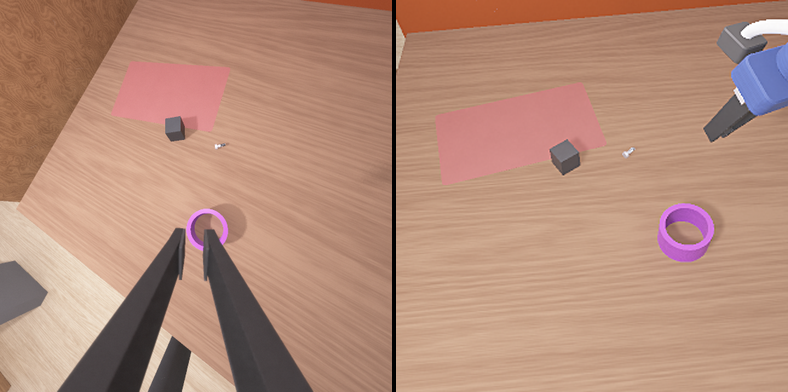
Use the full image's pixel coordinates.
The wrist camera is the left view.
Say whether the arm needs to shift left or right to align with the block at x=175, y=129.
left
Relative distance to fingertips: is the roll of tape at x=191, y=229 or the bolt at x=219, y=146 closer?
roll of tape
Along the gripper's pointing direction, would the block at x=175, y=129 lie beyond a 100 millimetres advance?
Yes.
